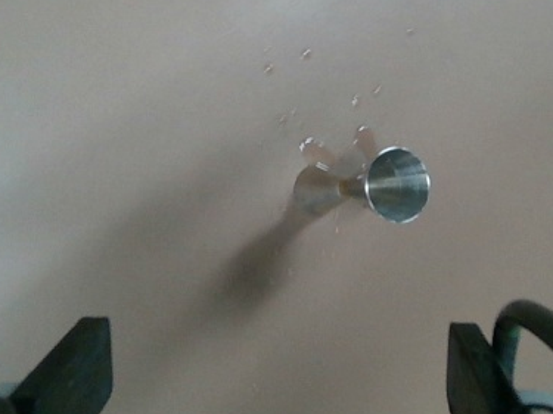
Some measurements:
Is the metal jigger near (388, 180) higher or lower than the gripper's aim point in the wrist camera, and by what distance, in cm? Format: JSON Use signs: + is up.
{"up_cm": 1.3}
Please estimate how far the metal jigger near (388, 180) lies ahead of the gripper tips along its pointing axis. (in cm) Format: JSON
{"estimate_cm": 21.7}
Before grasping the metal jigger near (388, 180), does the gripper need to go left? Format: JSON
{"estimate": false}
